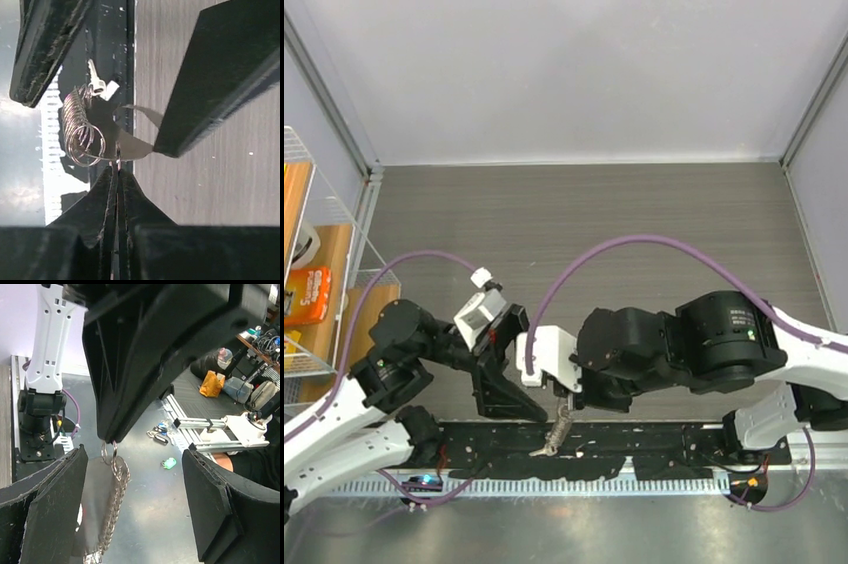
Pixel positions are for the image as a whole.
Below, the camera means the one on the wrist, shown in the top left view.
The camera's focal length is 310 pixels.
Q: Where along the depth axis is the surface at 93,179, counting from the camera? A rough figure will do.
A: 48 cm.
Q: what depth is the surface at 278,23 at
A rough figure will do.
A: The camera is 12 cm from the surface at 278,23.
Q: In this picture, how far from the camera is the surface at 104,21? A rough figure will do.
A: 45 cm from the camera.
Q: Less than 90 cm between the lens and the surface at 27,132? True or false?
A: True.
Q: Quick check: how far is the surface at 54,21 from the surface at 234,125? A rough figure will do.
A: Around 45 cm.
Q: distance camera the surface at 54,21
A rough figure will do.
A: Depth: 9 cm.
